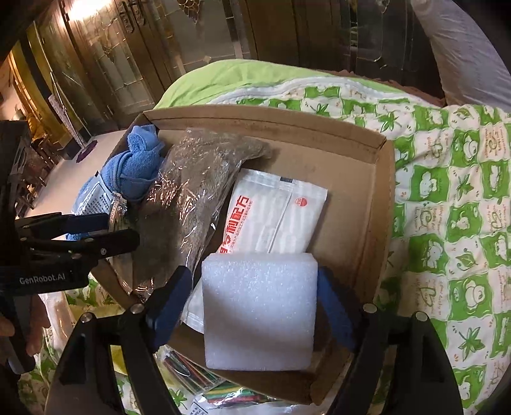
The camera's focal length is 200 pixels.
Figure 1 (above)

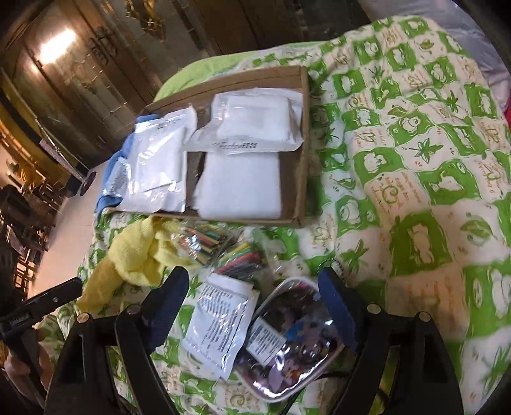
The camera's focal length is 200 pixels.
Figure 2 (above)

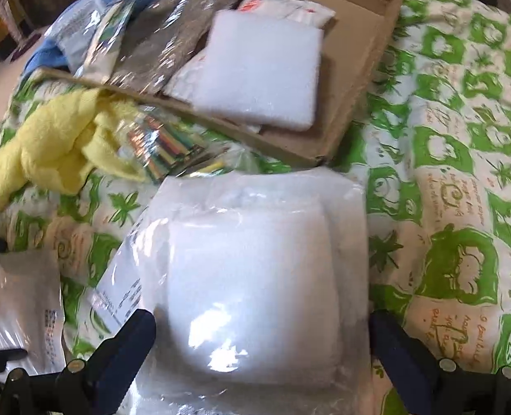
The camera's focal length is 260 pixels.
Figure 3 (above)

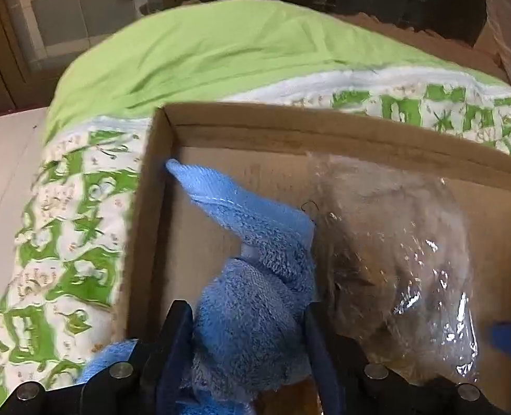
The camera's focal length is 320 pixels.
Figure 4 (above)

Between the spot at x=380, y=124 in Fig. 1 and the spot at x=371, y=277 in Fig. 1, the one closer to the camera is the spot at x=371, y=277 in Fig. 1.
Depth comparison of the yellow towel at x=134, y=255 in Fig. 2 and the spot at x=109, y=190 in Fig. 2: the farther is the spot at x=109, y=190 in Fig. 2.
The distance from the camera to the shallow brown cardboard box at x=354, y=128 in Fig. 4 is 182 millimetres.
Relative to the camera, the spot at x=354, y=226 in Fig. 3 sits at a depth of 109 millimetres.
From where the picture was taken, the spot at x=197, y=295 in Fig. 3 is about 99 millimetres away.
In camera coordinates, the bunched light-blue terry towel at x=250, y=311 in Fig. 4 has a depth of 109 millimetres.
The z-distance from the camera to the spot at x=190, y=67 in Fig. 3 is 157 millimetres.
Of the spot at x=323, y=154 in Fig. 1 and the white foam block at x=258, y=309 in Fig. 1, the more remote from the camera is the spot at x=323, y=154 in Fig. 1.
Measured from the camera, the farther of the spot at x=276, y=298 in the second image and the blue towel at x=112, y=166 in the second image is the blue towel at x=112, y=166 in the second image.
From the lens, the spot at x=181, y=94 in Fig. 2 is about 267 millimetres away.
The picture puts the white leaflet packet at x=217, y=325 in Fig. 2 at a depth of 136 millimetres.
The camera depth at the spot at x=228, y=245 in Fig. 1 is 136 millimetres.
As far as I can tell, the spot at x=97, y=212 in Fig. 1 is 172 millimetres from the camera.
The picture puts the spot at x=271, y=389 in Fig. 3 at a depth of 85 millimetres.
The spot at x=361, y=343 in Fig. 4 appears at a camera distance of 142 millimetres.
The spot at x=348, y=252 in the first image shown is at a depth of 137 millimetres.
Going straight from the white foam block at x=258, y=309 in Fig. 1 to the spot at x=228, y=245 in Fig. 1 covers 51 millimetres.
